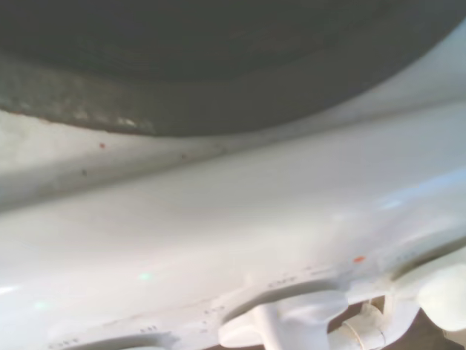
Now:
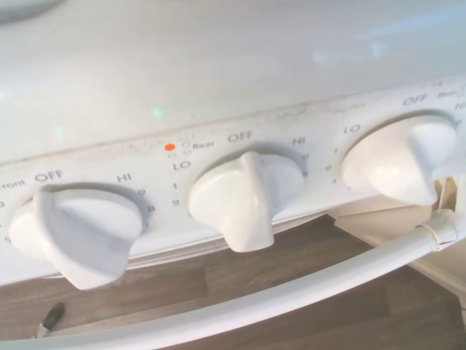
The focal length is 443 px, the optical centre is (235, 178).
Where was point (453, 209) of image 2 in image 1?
[381, 310]
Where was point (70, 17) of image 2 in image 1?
out of view
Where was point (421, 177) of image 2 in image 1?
out of view
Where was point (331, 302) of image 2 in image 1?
hidden
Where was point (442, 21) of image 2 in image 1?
[285, 229]
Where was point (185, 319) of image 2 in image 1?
out of view
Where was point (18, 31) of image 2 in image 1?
out of view
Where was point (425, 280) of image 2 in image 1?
hidden
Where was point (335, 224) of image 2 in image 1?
hidden
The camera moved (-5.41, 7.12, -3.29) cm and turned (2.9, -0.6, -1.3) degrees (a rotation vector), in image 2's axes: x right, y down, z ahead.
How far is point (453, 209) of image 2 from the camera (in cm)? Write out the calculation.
Same point in image 1: (381, 310)
Lens distortion: small
Without the rotation = (381, 310) rotated by (-2.9, 0.6, 1.3) degrees = (385, 339)
Disparity in y = 339 - 209 = 130 px
Pixels from centre = 339 - 178 = 161 px
Depth = (focal length × move down - pixels from centre × move ahead) / disparity = (443 × 7.12 - 161 × (-3.29)) / 130 = (3154.16 - (-529.69)) / 130 = 3683.85 / 130 = 28.3 cm
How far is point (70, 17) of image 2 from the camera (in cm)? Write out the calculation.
Same point in image 1: out of view, so can't triangulate
Depth by eye ≈ 13.1 cm
